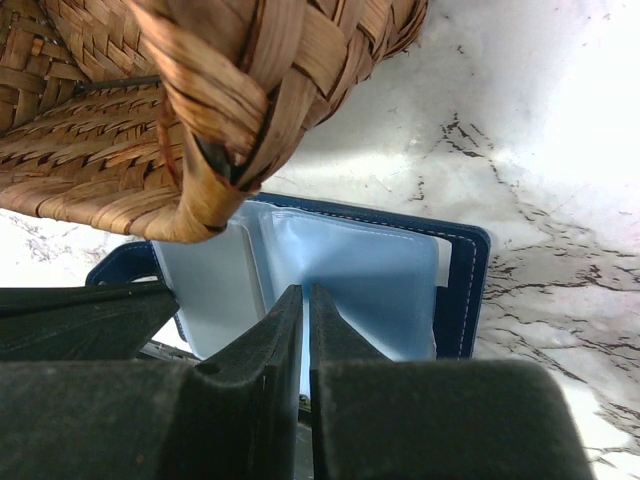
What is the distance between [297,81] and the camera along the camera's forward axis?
50 mm

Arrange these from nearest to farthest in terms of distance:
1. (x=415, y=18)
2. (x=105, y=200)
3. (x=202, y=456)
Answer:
(x=202, y=456), (x=105, y=200), (x=415, y=18)

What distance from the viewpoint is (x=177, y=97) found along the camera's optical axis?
3.6cm

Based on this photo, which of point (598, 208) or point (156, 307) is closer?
point (598, 208)

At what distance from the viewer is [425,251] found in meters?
0.118

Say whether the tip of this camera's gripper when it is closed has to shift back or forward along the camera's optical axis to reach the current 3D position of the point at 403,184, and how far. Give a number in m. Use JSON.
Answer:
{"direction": "back", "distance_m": 0.032}

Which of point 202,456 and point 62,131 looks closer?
point 202,456

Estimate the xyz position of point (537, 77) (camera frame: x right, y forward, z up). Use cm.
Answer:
(4.9, 8.8, 3.7)

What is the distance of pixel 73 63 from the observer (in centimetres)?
16.2

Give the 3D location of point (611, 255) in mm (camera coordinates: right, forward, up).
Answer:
(73, 98, -3)

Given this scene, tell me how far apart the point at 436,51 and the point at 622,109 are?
0.043 m

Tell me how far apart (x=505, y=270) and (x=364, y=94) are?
0.065 meters

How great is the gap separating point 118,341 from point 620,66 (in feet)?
0.634

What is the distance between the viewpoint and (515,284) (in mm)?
114

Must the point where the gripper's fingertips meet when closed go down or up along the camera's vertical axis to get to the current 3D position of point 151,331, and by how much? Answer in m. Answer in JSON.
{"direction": "down", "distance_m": 0.022}

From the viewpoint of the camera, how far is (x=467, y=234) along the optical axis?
0.112 m

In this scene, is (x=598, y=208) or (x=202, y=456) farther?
(x=598, y=208)

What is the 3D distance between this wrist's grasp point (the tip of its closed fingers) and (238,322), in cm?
5.0

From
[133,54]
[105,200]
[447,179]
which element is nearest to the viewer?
[105,200]

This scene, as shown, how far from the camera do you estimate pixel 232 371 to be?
2.80 inches

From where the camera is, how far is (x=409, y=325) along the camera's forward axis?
133 mm

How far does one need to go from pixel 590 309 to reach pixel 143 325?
0.566 ft

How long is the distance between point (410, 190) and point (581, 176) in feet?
0.142

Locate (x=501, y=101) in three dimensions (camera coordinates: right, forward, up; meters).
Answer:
(0.043, 0.094, 0.034)

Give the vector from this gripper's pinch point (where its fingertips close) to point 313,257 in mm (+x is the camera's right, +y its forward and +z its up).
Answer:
(3, -6, 14)

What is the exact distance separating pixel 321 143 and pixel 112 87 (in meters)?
0.098

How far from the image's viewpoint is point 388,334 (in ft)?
0.457
